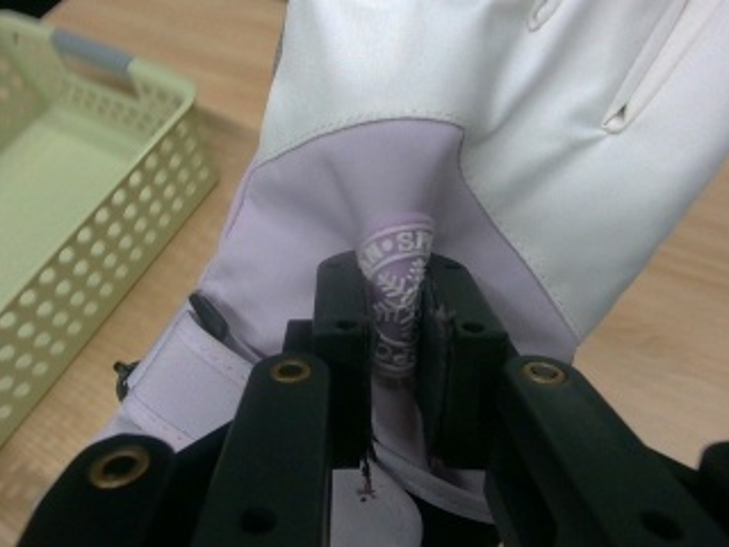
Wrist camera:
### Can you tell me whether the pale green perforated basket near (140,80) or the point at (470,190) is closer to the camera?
the point at (470,190)

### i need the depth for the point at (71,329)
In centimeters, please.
29.6 cm from the camera.

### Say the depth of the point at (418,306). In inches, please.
Around 3.7 in.

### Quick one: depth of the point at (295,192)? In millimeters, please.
Looks like 105 mm.

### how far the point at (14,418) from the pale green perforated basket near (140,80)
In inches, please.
About 9.0 in apart.

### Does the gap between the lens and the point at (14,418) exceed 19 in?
nope

